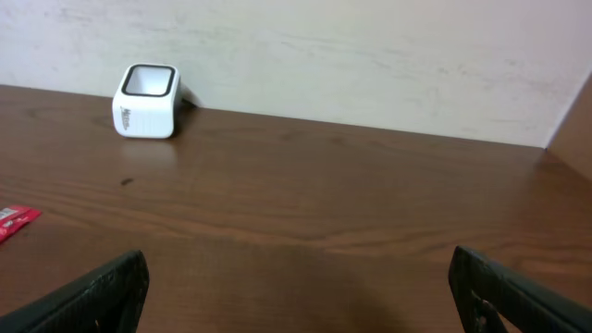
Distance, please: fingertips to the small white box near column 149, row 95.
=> Around 447 millimeters.
